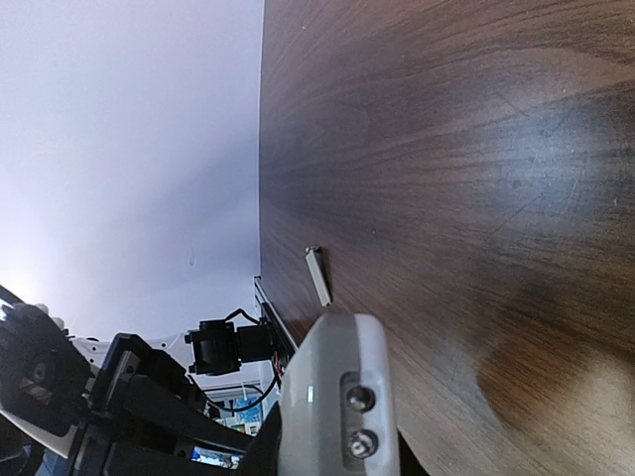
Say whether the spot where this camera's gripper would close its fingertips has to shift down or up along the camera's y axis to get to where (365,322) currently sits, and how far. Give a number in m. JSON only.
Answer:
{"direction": "up", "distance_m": 0.038}

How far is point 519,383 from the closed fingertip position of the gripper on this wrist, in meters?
0.09

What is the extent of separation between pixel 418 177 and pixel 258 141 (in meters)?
0.55

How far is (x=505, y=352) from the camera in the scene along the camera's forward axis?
127 millimetres

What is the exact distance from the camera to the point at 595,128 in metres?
0.08

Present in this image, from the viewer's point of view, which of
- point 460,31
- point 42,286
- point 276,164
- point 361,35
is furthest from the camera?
point 42,286

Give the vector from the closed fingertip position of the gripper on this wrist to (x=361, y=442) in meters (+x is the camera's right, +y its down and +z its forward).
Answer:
(0.005, -0.019, -0.042)

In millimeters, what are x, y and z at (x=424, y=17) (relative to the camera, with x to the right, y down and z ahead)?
(58, -125, 158)

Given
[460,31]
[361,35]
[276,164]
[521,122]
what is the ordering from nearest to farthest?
[521,122] → [460,31] → [361,35] → [276,164]

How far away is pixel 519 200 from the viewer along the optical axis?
11.9 cm

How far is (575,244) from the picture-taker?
0.10 m

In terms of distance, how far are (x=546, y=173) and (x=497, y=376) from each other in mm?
91

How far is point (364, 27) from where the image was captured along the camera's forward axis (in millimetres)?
221

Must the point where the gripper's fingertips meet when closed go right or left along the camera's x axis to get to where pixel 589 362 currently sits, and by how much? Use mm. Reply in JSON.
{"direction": "right", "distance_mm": 93}

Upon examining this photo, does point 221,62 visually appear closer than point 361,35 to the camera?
No

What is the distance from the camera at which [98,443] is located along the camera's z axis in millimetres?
105

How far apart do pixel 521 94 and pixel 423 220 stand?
0.292ft

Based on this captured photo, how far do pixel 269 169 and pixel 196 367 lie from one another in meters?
0.34

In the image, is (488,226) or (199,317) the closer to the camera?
(488,226)

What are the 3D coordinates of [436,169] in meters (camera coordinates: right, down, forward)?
(0.060, -0.035, 0.168)

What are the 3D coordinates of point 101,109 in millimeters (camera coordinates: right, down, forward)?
(-451, -258, 552)

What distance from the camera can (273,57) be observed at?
50.6 cm

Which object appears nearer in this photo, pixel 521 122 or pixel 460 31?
pixel 521 122

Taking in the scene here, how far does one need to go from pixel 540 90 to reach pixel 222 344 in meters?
0.51

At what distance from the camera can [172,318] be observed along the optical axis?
687mm

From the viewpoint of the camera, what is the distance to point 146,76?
1.879 ft

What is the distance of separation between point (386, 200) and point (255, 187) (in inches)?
20.01
